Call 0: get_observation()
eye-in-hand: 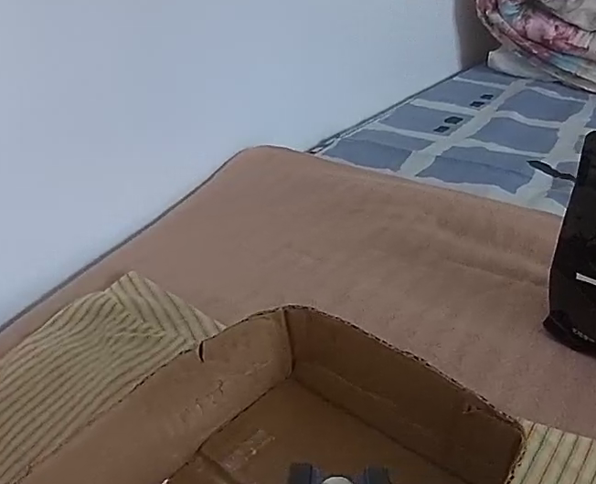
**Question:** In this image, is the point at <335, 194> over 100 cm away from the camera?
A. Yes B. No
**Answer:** B

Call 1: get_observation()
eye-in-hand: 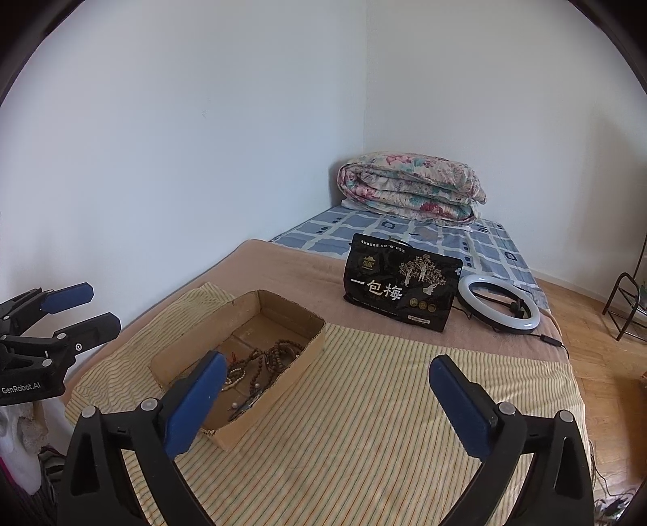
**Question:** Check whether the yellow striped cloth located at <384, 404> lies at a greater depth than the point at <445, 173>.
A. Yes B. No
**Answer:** B

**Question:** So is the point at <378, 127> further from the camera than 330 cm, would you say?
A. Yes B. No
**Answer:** B

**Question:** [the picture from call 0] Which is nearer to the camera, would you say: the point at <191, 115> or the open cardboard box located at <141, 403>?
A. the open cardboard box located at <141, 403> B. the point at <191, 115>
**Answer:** A

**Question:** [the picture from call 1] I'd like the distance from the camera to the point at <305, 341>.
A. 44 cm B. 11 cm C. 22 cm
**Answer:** A

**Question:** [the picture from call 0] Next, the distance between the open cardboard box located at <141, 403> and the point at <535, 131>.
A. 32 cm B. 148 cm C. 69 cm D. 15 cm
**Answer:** C

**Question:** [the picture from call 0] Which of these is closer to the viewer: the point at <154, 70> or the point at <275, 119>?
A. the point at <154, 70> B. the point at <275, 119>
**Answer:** A

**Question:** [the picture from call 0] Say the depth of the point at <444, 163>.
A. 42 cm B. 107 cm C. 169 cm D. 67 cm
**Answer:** D

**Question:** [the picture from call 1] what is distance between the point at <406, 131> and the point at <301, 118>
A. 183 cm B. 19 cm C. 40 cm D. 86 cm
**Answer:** D

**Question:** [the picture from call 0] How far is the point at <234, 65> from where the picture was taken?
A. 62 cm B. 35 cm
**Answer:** A

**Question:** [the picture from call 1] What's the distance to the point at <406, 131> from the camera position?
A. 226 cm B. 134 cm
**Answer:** B

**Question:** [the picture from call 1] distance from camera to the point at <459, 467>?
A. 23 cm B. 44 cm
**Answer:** A

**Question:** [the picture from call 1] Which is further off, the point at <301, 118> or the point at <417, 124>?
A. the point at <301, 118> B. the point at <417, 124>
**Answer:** B

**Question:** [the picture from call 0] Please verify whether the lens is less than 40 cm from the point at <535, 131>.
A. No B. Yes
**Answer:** A

